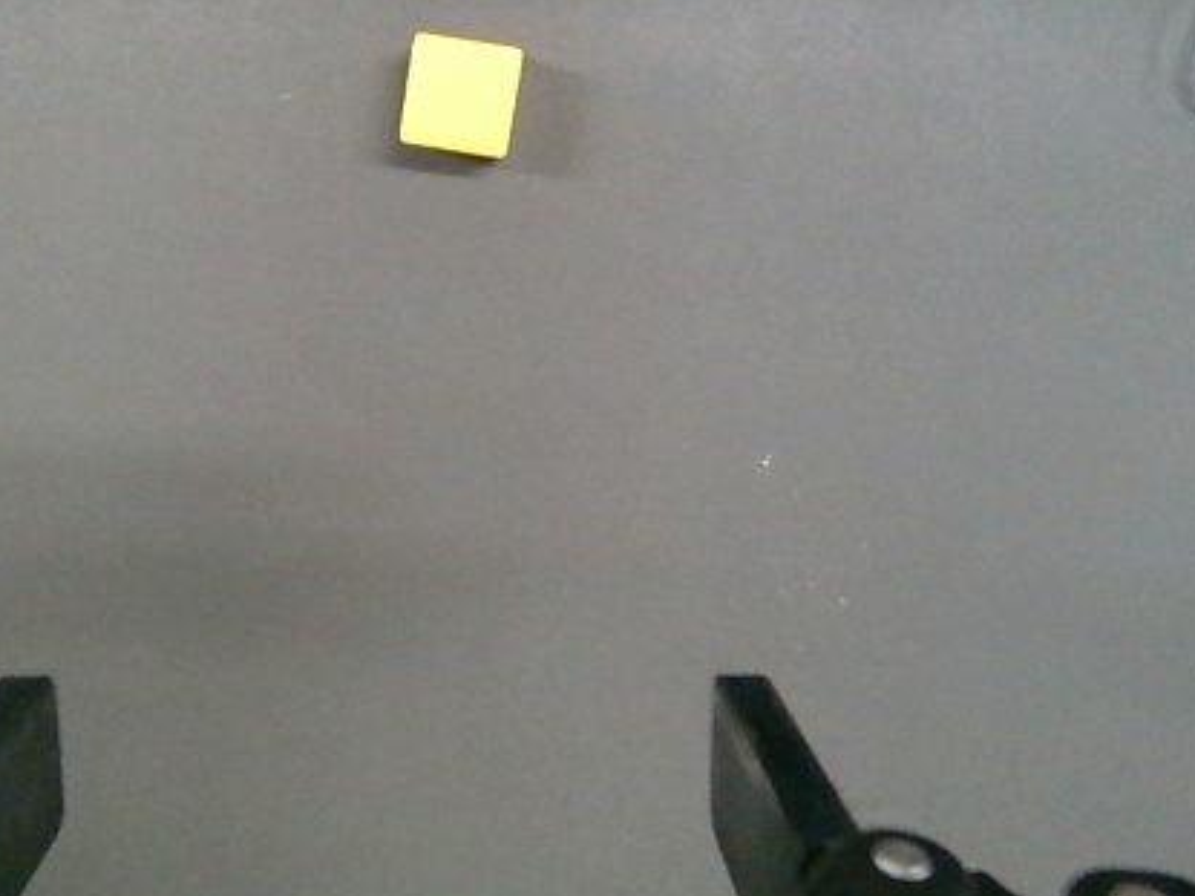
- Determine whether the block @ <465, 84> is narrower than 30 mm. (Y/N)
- N
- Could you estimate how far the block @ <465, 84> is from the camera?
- Somewhere near 506 mm.
